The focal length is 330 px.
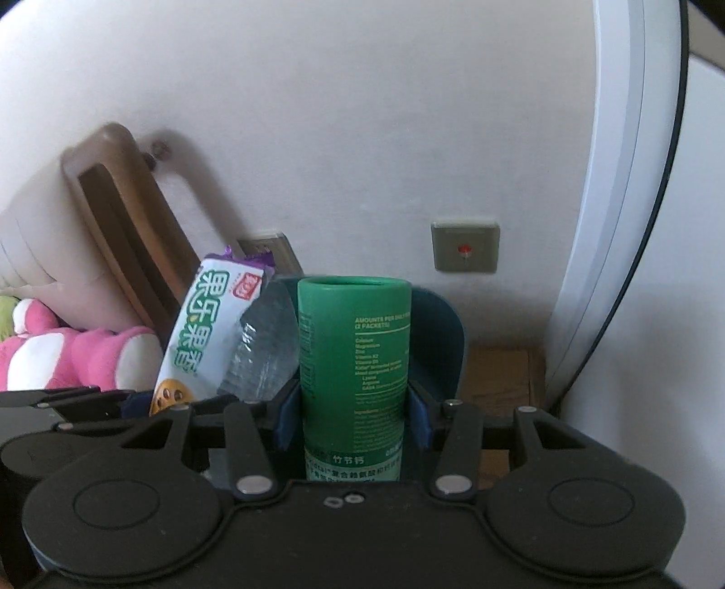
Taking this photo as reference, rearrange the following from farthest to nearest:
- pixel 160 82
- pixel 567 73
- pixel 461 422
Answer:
pixel 160 82
pixel 567 73
pixel 461 422

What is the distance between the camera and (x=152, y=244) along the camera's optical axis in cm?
38.6

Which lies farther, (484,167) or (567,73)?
(484,167)

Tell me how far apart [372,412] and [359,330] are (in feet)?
0.10

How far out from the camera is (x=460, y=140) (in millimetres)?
312

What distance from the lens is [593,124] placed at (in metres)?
0.24

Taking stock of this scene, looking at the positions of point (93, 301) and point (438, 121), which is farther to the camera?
point (93, 301)

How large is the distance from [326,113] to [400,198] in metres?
0.14

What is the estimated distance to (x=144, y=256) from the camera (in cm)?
49.8

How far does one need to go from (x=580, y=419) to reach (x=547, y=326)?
0.552ft

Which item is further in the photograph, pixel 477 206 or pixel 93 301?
pixel 93 301

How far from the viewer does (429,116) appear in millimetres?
298

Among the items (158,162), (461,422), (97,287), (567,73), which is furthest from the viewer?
(97,287)

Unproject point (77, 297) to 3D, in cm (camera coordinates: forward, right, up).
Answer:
(51.0, -56.5, 2.5)

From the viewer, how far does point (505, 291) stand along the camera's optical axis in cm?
46.3

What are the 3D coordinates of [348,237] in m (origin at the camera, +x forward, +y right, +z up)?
(0.454, -0.008, 0.100)

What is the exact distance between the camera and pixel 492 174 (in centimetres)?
33.5

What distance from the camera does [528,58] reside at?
0.714 feet

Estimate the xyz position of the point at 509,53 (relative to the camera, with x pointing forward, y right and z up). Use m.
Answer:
(0.220, 0.147, 0.243)

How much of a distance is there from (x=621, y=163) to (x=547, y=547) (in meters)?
0.35

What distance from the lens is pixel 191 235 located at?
50.2 cm

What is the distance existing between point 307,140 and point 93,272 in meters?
0.43

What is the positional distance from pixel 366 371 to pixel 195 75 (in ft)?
1.28
